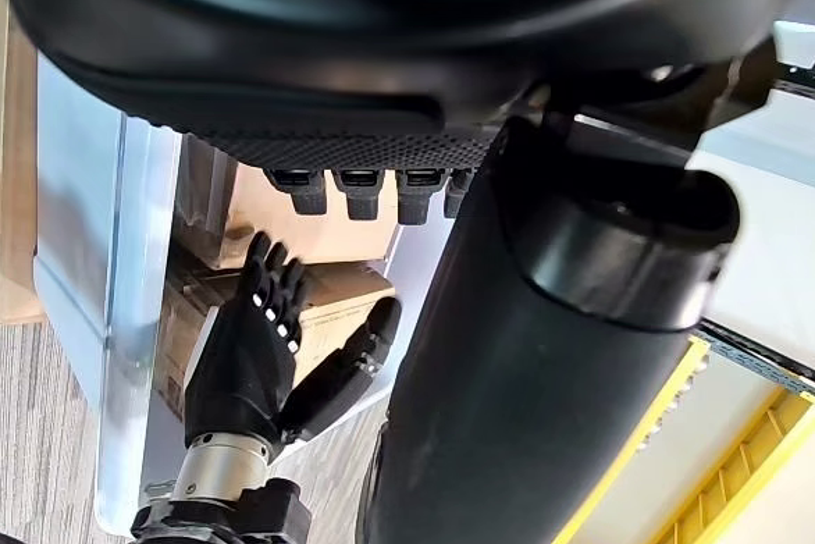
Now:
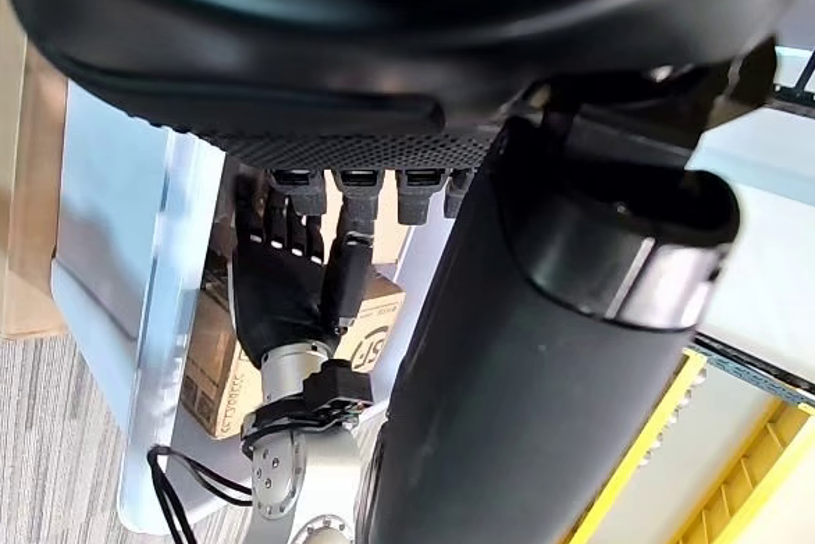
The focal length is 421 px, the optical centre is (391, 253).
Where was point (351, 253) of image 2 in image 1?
moved
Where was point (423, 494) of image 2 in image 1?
on the gripper
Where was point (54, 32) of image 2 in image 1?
on the gripper
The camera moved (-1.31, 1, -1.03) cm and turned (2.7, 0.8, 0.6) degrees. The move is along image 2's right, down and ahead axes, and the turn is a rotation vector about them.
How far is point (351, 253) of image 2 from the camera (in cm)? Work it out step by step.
In image 1: it moved, so can't triangulate
Depth ~ 27.8 cm
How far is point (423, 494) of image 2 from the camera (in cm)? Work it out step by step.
In image 1: it moves with the camera, so can't triangulate
Depth ~ 8.1 cm
